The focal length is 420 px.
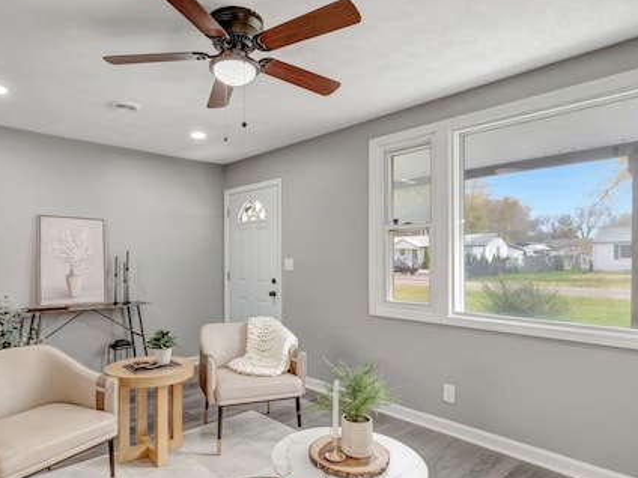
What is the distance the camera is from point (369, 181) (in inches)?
150

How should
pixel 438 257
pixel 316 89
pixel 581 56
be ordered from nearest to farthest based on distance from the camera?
pixel 316 89 → pixel 581 56 → pixel 438 257

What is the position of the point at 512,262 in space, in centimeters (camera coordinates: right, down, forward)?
(131, 18, 317)

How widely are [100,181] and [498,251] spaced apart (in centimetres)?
371

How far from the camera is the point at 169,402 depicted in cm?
285

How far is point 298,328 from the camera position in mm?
4296

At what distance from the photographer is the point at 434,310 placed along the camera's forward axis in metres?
3.38

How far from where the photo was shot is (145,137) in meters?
4.02

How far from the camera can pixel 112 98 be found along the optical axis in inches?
120

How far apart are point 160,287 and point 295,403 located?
7.01 ft

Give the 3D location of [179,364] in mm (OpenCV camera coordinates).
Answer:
(-945, 850, 2687)

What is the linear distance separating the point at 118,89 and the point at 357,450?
2768 millimetres

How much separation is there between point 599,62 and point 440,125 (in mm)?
960

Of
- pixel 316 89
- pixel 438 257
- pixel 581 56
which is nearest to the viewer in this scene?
pixel 316 89

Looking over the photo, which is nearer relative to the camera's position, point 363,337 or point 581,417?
point 581,417

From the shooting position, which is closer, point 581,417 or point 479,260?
point 581,417

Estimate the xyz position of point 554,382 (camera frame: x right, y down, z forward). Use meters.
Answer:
(1.42, 0.89, 2.79)

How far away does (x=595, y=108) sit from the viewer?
2887 mm

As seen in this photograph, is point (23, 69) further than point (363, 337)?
No

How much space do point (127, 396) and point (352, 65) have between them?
2.51 metres

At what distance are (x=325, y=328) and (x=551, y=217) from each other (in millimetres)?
2045

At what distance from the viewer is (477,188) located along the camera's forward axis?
11.0 feet

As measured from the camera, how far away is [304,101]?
130 inches
